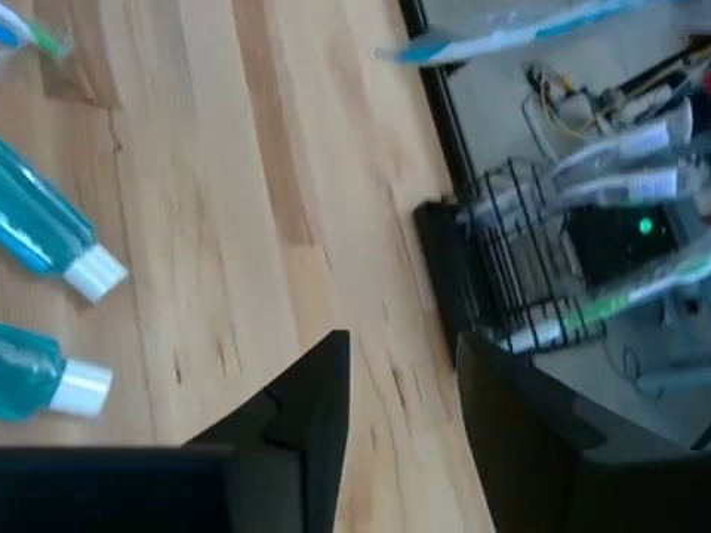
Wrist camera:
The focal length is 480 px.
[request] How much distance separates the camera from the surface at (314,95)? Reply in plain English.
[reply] The range from the camera to the surface at (314,95) is 401 millimetres.
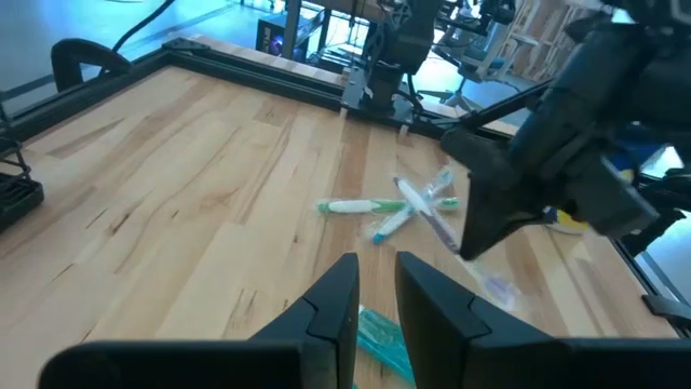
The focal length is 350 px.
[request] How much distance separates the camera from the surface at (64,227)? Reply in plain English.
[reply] The range from the camera to the surface at (64,227) is 291 millimetres.
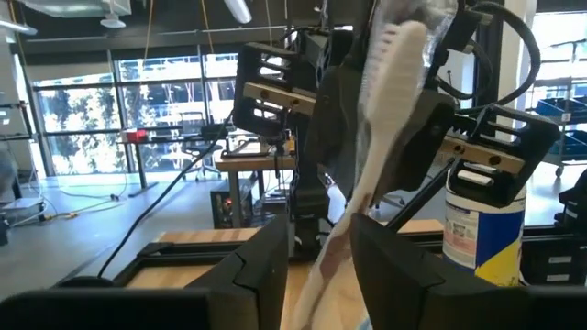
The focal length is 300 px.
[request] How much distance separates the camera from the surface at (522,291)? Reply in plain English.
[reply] The range from the camera to the surface at (522,291) is 37 millimetres.
